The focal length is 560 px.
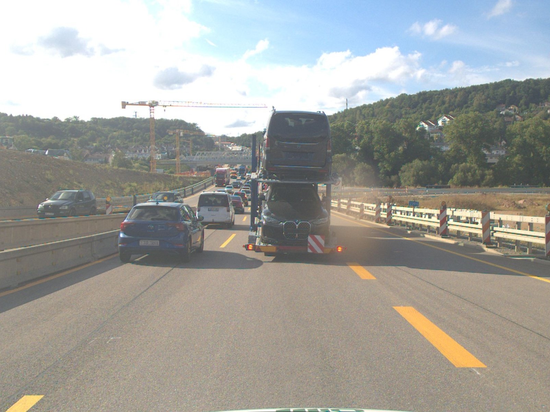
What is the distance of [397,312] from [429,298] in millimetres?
1494

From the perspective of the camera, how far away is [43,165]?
5653cm

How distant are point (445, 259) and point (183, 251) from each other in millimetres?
7120

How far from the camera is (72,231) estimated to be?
19.7 metres

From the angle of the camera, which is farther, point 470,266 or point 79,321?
point 470,266

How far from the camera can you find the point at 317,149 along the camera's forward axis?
1447 centimetres

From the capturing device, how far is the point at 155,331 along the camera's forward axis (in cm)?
666

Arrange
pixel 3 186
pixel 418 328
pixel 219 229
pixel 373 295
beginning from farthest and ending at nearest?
pixel 3 186 → pixel 219 229 → pixel 373 295 → pixel 418 328

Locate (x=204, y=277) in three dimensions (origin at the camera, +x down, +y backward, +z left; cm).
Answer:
(137, -1119, 142)

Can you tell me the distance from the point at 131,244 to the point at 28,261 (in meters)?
2.85

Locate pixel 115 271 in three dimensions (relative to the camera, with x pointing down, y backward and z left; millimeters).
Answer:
(1347, -12088, 3438)

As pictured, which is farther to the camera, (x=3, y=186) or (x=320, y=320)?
(x=3, y=186)

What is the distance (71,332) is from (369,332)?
3.49 m

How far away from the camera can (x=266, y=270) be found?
1242cm

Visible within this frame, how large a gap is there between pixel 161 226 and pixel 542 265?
956cm

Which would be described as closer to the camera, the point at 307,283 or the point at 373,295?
the point at 373,295

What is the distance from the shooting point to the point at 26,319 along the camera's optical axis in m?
7.26

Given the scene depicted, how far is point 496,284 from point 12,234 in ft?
42.7

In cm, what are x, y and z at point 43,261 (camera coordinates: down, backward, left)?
(102, -1081, 445)

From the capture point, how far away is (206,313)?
776cm

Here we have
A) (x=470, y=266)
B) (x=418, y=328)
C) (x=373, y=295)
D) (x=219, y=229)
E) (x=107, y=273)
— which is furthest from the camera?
(x=219, y=229)

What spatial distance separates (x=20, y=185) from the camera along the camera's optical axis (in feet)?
147

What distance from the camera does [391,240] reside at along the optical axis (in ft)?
72.9
